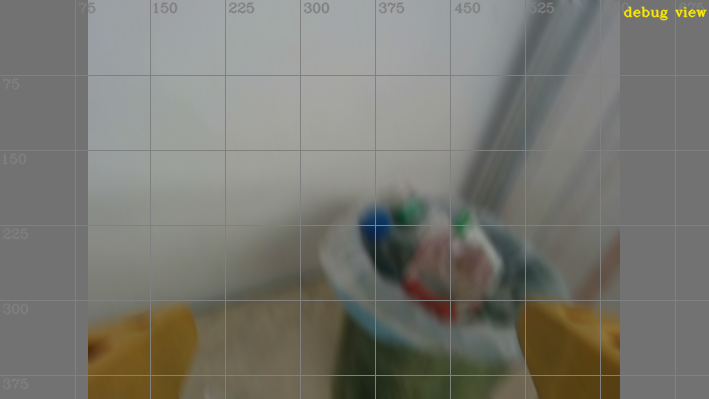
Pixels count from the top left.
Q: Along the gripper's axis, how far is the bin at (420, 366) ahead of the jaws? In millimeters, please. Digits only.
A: 135
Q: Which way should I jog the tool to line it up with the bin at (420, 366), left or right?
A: right
